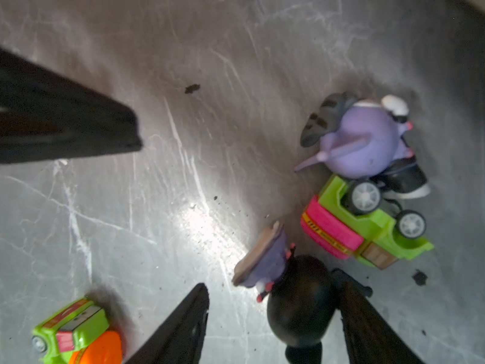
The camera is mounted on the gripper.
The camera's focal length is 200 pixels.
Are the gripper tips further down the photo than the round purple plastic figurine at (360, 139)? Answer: Yes
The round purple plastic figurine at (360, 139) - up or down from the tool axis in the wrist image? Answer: Up
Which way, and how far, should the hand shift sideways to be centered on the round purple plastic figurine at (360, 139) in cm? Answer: 3.5 centimetres to the right
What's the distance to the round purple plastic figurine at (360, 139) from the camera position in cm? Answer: Roughly 7.8 centimetres
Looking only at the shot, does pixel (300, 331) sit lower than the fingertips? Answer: Yes
